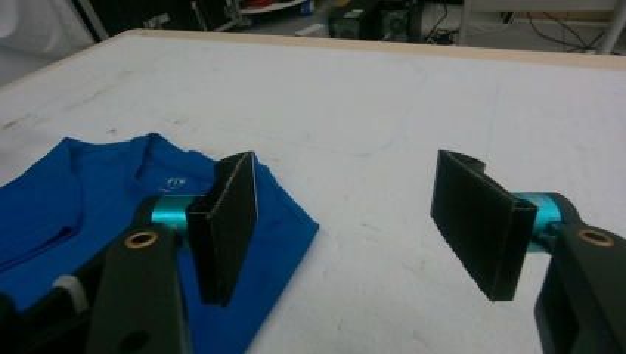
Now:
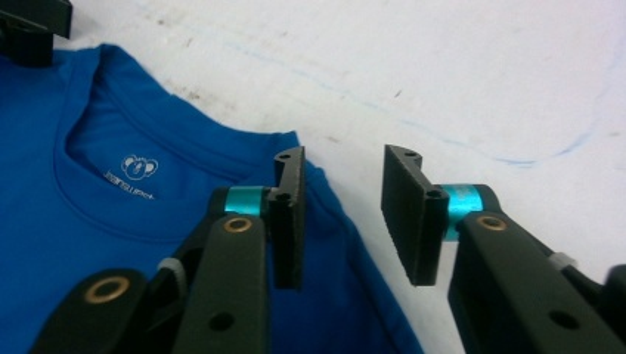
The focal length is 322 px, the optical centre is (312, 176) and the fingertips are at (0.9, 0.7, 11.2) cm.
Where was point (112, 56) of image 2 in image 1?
[154, 139]
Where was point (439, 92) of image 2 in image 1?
[327, 133]
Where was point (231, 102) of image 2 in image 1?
[221, 152]
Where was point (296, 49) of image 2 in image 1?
[254, 125]
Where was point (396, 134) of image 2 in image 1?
[306, 154]
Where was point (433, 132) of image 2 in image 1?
[324, 149]
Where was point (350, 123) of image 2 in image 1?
[283, 152]
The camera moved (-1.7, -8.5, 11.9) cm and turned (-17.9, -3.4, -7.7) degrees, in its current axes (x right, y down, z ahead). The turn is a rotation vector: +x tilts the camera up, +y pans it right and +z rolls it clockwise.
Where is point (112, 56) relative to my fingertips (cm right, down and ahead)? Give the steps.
Match in image 1: (154, 139)
Lens distortion: small
With the camera's turn undone = (154, 139) rotated by (17.9, 3.4, 7.7) degrees = (177, 10)
Disparity in x = 177 - 112 = 65 px
Pixels from centre = 177 - 312 = -135 px
Depth = (focal length * move right - pixels from centre * move ahead) / disparity = (322 * (-1.7) - (-135) * 11.9) / 65 = (-547.4 - (-1606.5)) / 65 = 1059.1 / 65 = 16.3 cm
Right of the camera = (x - centre x) * depth / focal length = (112 - 312) * 16.3 / 322 = -10.1 cm
Down from the camera = (y - centre y) * depth / focal length = (56 - 176) * 16.3 / 322 = -6.1 cm
Offset = (right, down, depth) - fingertips = (-10.1, -6.1, 16.3) - (0.9, 0.7, 11.2) = (-11.0, -6.8, 5.1) cm
Is that point where the fingertips would close? no
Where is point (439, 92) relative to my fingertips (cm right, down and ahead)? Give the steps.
Match in image 1: (327, 133)
Lens distortion: small
With the camera's turn undone = (327, 133) rotated by (17.9, 3.4, 7.7) degrees = (362, 26)
Disparity in x = 362 - 439 = -77 px
Pixels from centre = 362 - 312 = 50 px
Depth = (focal length * move right - pixels from centre * move ahead) / disparity = (322 * (-1.7) - 50 * 11.9) / (-77) = (-547.4 - 595) / (-77) = -1142.4 / (-77) = 14.8 cm
Right of the camera = (x - centre x) * depth / focal length = (439 - 312) * 14.8 / 322 = 5.8 cm
Down from the camera = (y - centre y) * depth / focal length = (92 - 176) * 14.8 / 322 = -3.9 cm
Offset = (right, down, depth) - fingertips = (5.8, -3.9, 14.8) - (0.9, 0.7, 11.2) = (4.9, -4.6, 3.6) cm
Is that point where the fingertips would close? no
